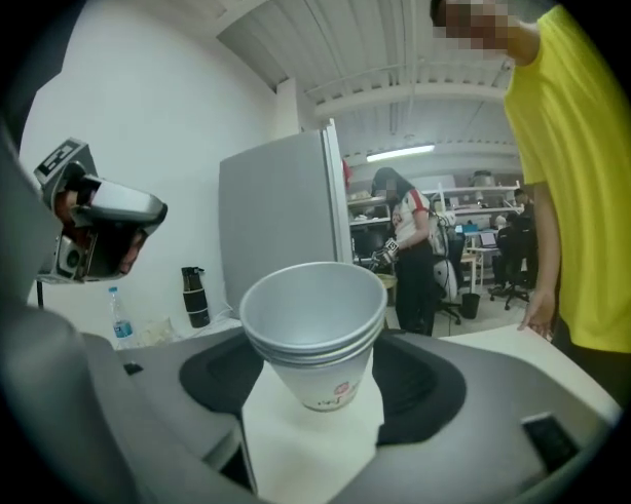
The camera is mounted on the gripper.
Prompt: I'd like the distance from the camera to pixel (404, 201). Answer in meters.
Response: Roughly 1.014 m from the viewpoint.

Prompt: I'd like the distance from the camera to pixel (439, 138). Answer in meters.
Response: Roughly 2.061 m from the viewpoint.

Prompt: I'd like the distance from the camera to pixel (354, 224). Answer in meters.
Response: Roughly 3.039 m from the viewpoint.

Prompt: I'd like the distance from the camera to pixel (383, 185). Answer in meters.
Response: Roughly 1.131 m from the viewpoint.

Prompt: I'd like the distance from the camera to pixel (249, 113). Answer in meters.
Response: Roughly 0.894 m from the viewpoint.

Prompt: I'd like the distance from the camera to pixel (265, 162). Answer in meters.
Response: Roughly 0.560 m from the viewpoint.

